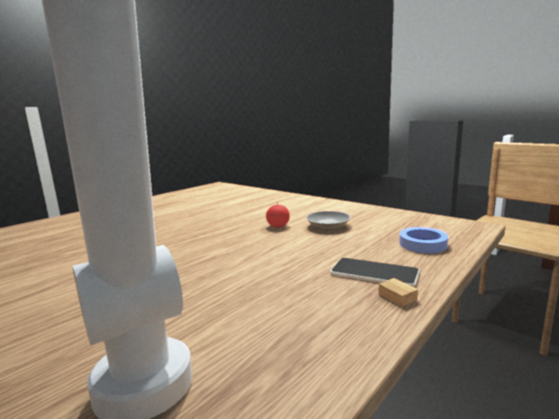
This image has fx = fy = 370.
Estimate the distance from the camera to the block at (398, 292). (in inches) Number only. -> 22.4
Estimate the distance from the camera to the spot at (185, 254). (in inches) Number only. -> 32.6
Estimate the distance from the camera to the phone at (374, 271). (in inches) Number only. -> 26.5
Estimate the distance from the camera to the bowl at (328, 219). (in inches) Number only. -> 39.8
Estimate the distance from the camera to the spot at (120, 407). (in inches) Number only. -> 14.7
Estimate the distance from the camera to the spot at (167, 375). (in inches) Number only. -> 15.7
